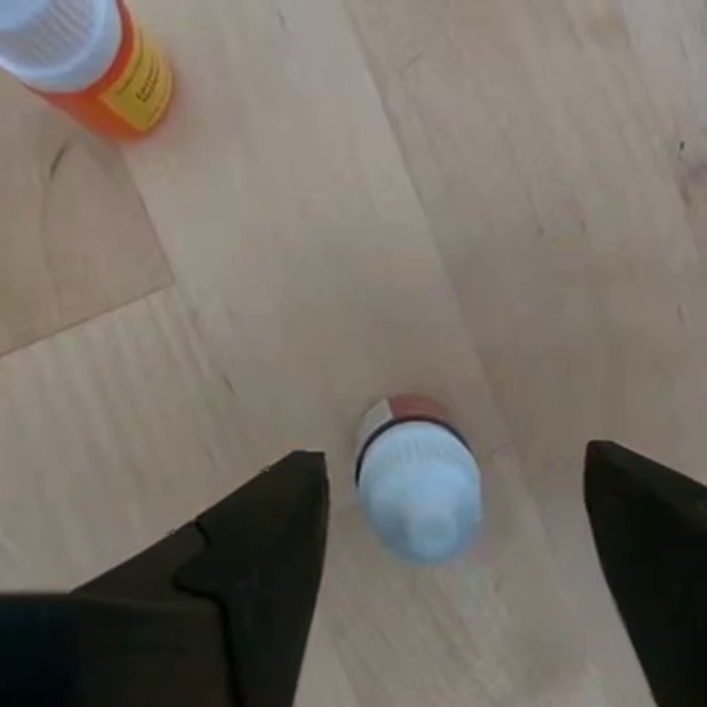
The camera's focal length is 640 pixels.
(1) left shift needed to align gripper with the orange bottle?
Solution: yes
(2) Tell me the gap between the fingertips and the white cap. Use cm. No need to be exact.
Solution: 3 centimetres
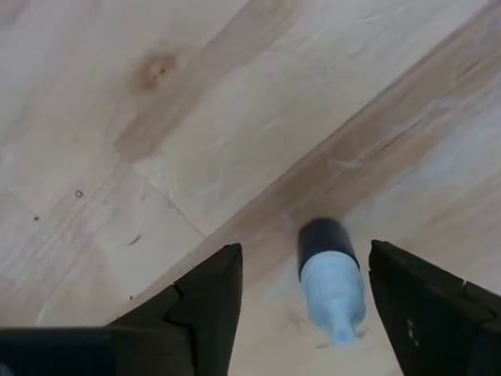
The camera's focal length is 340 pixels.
(3) Tell me the gap between the fingertips and the small food coloring bottle at (331, 277). Use cm. No need to be exact.
Solution: 2 centimetres
